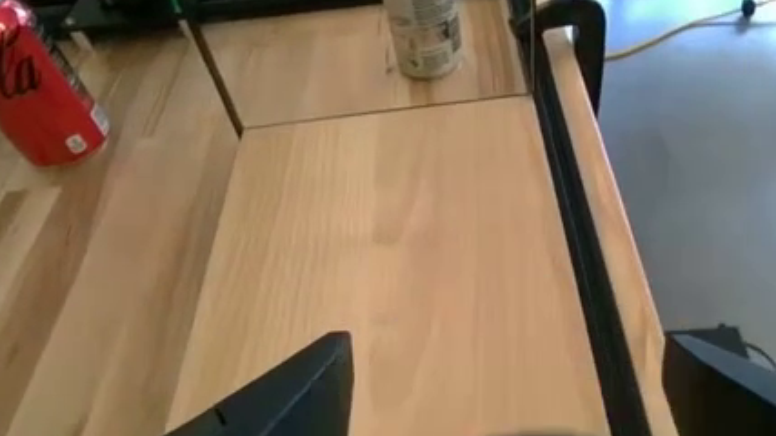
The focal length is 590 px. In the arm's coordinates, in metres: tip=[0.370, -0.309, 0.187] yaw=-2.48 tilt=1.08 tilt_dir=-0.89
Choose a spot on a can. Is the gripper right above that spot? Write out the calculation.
Can: at (2, 57)
Where the gripper would land: below the picture
Gap right in the picture ≈ -0.324 m
Gap up in the picture ≈ 0.297 m
Picture right, in the arm's axes = (cos(yaw), sin(yaw)) = (cos(-2.48), sin(-2.48)) = (-0.789, -0.614)
Picture up, in the arm's axes = (-sin(yaw), cos(yaw)) = (0.614, -0.789)
Move = gap right · picture right + gap up · picture up = -0.324 · (-0.789, -0.614) + 0.297 · (0.614, -0.789) = (0.438, -0.035) m
Goal = tip + move = (0.370, -0.309) + (0.438, -0.035) = (0.808, -0.344) m
Length of the move = √(0.438² + (-0.035)²) = 0.439 m
Lined up (within 0.02 m)? 0.439 ≥ 0.02, so no
